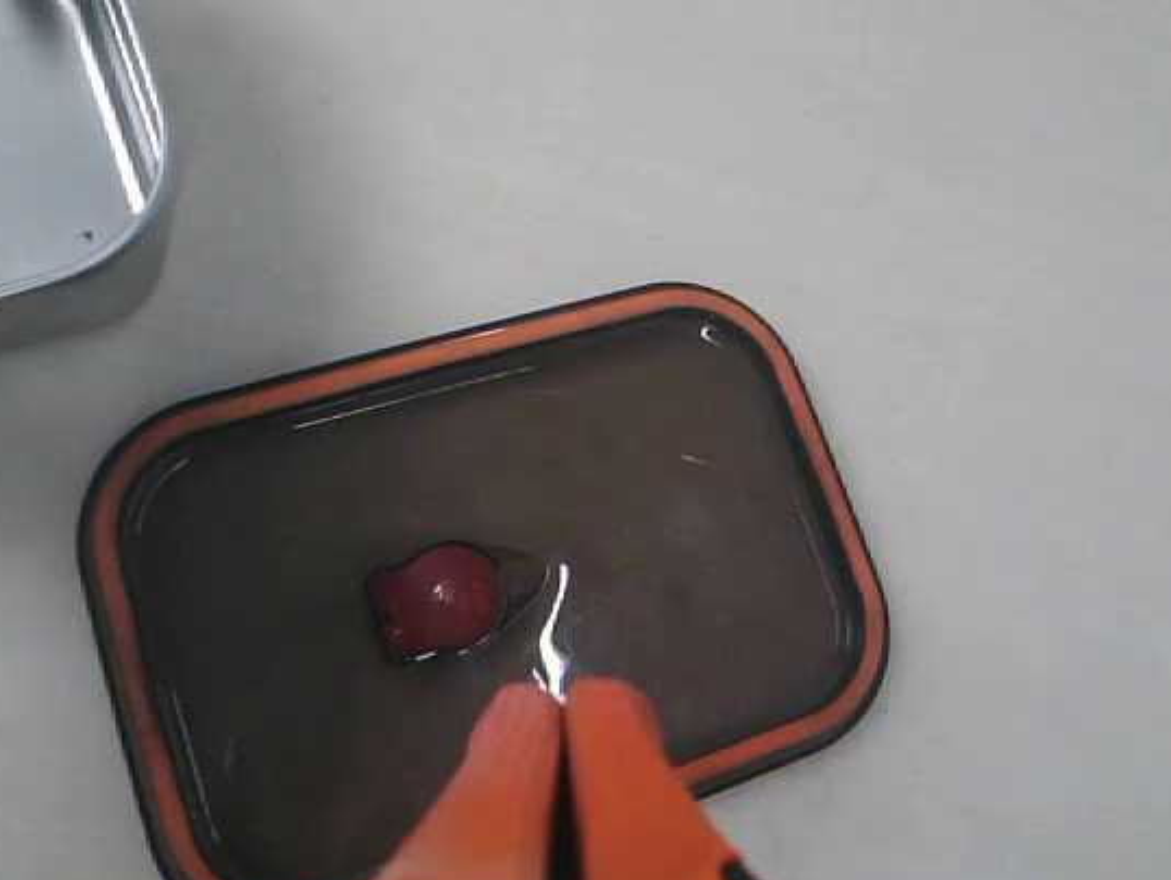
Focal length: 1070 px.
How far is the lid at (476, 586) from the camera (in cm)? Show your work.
True size ≈ 22.2 cm
Edges: (118, 713), (831, 461)
Apparent size = √((831 − 118)² + (713 − 461)²) = 756 px
Depth = focal length × true size / apparent size = 1070 × 22.2 / 756 = 31.4 cm
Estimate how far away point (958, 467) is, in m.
0.363
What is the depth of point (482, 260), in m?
0.347
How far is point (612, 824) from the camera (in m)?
0.086
